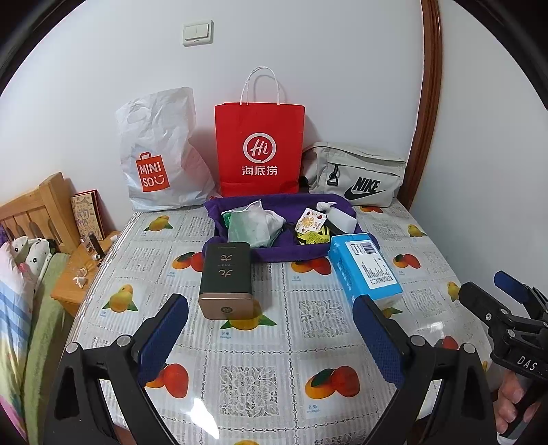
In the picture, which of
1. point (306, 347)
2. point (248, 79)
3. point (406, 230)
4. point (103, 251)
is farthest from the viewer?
point (103, 251)

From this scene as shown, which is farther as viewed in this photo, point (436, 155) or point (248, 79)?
point (436, 155)

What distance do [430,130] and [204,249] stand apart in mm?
855

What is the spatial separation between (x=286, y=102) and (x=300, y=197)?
11.90 inches

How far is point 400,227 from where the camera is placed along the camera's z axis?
0.55 meters

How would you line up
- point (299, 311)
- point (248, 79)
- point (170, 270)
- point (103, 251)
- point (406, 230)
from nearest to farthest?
1. point (299, 311)
2. point (170, 270)
3. point (248, 79)
4. point (406, 230)
5. point (103, 251)

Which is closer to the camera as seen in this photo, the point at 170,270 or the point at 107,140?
the point at 170,270

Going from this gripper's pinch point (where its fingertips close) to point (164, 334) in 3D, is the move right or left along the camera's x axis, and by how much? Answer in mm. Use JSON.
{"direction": "left", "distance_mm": 47}

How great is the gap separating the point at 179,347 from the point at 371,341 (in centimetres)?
28.7

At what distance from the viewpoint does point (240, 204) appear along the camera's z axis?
0.54 metres

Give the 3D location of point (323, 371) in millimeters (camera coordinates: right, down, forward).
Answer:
(78, 196, 257)

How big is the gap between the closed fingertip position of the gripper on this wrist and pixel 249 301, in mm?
172

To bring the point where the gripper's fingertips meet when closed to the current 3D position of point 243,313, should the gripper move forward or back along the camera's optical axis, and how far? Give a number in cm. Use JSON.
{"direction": "forward", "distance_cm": 17.8}

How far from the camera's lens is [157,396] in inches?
7.92

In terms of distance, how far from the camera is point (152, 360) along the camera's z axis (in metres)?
0.07

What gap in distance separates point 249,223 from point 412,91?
76.1cm

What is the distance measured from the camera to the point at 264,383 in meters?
0.24

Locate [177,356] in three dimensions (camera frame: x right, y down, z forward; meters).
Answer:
(-0.138, 0.178, 0.256)

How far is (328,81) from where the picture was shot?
1.641 ft

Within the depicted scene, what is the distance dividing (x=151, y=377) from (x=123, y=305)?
13.47 inches

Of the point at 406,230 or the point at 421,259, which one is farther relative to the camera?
the point at 406,230

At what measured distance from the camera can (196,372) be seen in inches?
9.54

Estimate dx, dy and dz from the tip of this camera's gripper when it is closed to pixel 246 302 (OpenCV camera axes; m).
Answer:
(-0.034, 0.057, 0.161)

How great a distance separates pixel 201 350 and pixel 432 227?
32.89 inches

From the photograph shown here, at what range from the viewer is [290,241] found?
46.8 centimetres

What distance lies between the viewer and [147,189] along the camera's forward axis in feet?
1.54

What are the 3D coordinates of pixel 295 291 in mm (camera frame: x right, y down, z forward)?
(45, 98, 372)
